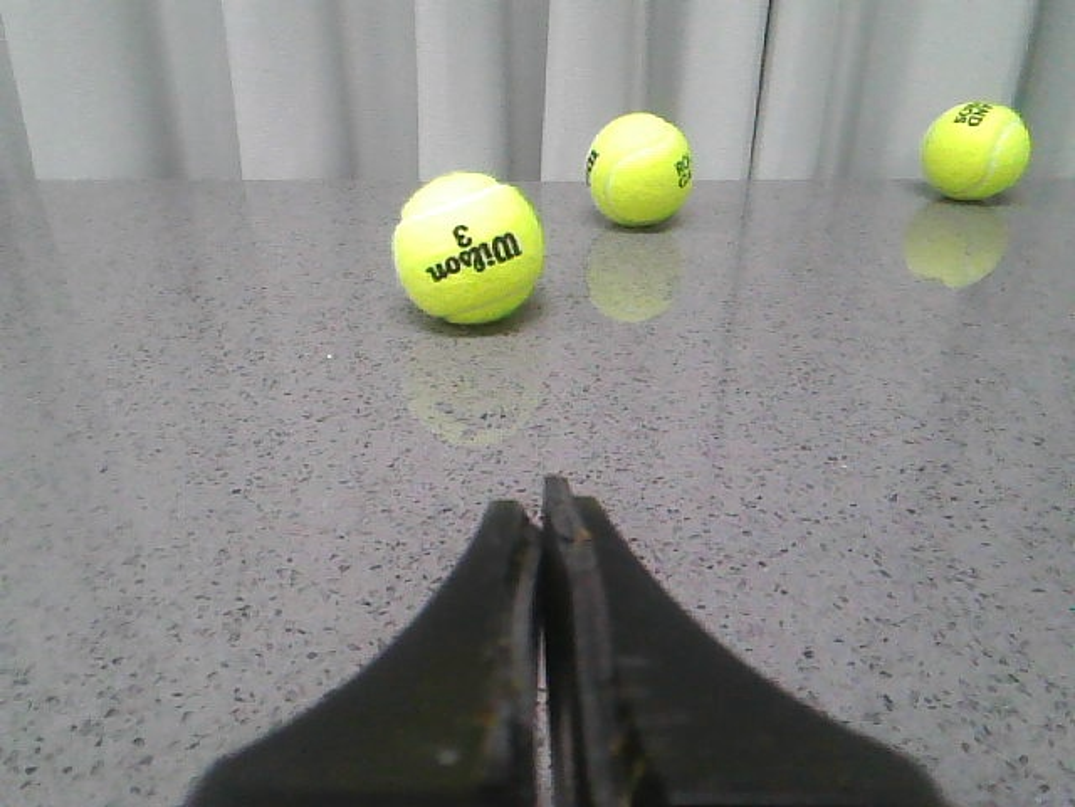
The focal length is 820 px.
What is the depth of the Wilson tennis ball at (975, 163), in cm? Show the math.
Real span ≈ 6.5 cm
Edge pixels: (975, 101), (975, 199)
Apparent span = 199 - 101 = 98 px
Depth = focal length * real span / apparent span = 820 * 6.5 / 98 = 54.4 cm
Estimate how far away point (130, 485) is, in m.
0.275
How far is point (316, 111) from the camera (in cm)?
63.1
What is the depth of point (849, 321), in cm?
39.2
